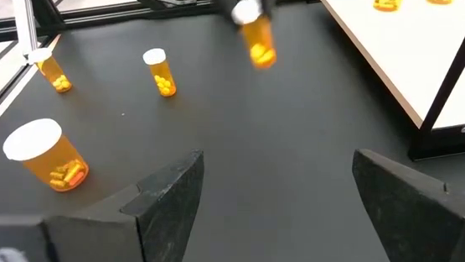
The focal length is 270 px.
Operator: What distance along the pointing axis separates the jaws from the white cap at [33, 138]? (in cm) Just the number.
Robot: 13
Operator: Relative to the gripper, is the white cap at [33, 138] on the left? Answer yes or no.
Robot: Yes
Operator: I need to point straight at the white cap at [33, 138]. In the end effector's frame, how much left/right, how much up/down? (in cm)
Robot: left by 21; down by 5
